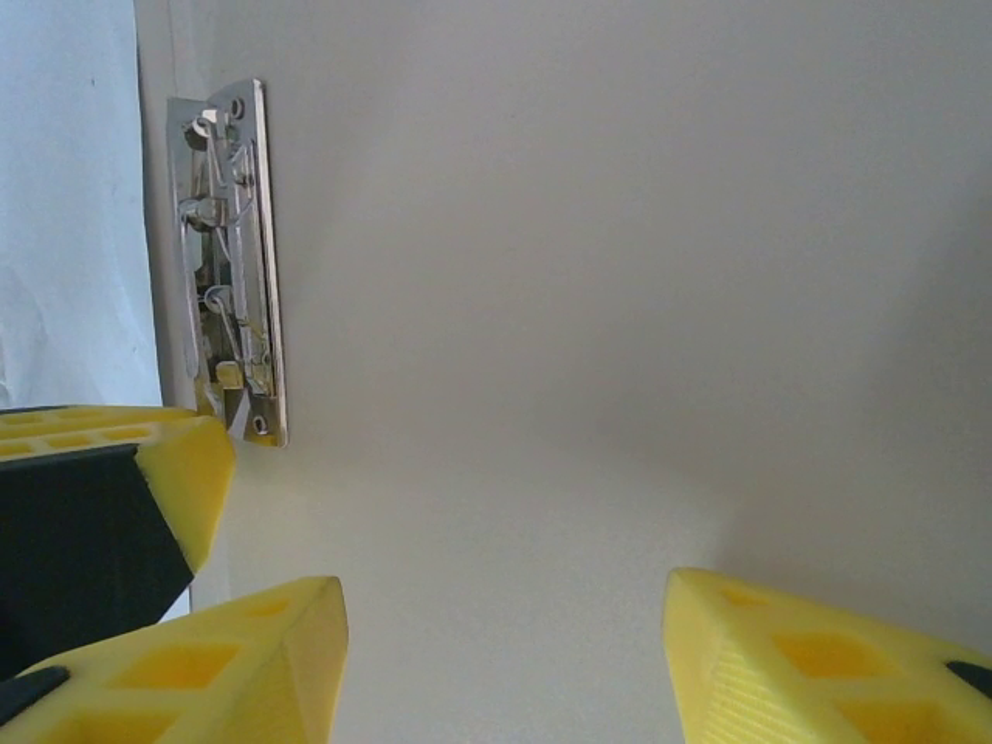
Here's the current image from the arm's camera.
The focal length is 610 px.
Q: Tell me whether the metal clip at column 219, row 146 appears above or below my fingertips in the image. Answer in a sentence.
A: The metal clip at column 219, row 146 appears above the fingertips in the image.
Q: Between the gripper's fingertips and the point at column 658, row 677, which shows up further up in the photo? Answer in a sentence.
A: In the photo, the gripper's fingertips appear further up.
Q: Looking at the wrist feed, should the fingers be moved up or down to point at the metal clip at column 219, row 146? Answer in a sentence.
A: Nudge it up.
